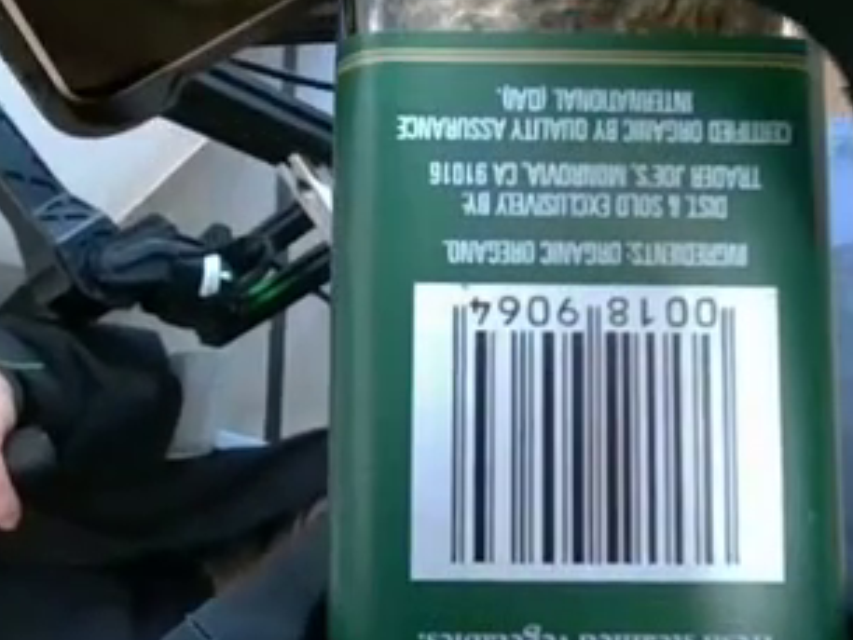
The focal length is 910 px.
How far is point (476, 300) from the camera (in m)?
0.077
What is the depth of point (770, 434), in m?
0.075
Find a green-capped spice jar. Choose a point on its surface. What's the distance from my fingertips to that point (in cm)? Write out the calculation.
Where the fingertips would meet: pixel (554, 540), depth ≈ 10.9 cm
Green-capped spice jar: pixel (591, 635), depth ≈ 7.4 cm
Ahead = object depth - fingertip depth = 7.4 - 10.9 = -3.5 cm
Right of the fingertips ≈ 0.0 cm
Down from the fingertips ≈ 0.2 cm
Distance = √(ahead² + right² + down²) = √((-3.5)² + 0.0² + 0.2²) = 3.5 cm
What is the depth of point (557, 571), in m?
0.075
